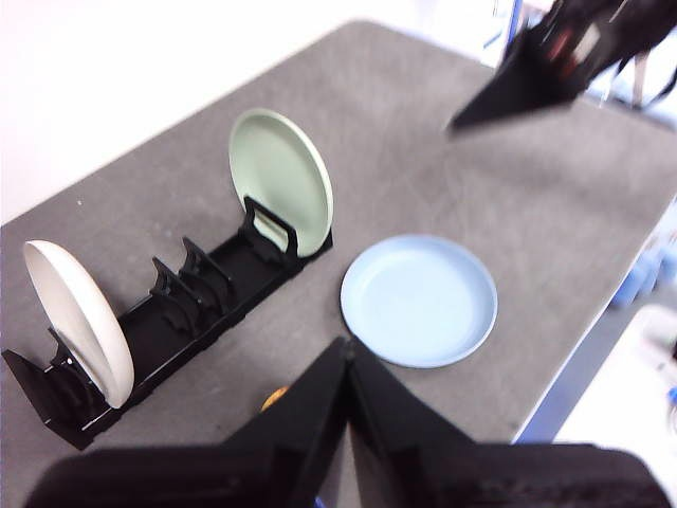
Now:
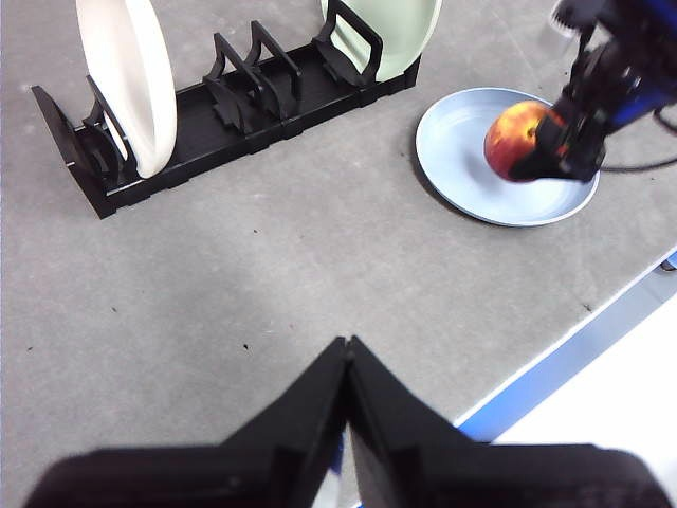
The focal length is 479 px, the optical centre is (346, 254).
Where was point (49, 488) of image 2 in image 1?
on the gripper
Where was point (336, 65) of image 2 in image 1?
[262, 248]
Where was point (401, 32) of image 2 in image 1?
[309, 214]
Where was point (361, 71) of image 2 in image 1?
[284, 250]
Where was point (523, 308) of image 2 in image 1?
hidden
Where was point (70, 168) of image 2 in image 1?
[45, 423]
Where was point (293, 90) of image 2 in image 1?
[228, 288]
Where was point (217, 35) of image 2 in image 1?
[154, 259]
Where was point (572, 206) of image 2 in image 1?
[483, 331]
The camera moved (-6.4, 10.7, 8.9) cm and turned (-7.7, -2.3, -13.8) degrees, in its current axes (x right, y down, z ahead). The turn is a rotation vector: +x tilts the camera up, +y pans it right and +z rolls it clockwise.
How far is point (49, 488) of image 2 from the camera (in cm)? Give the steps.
In image 1: it moves with the camera, so can't triangulate
Depth by eye ≈ 5.3 cm
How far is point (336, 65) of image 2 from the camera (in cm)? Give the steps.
In image 1: (262, 248)
Lens distortion: small
With the camera's turn undone = (262, 248) rotated by (7.7, 2.3, 13.8) degrees = (292, 166)
Disparity in y = 166 - 65 = 101 px
Pixels from centre = 166 - 254 = -88 px
Depth = (focal length × move down - pixels from centre × move ahead) / disparity = (479 × 10.7 - (-88) × 8.9) / 101 = (5125.3 - (-783.2)) / 101 = 5908.5 / 101 = 58.5 cm
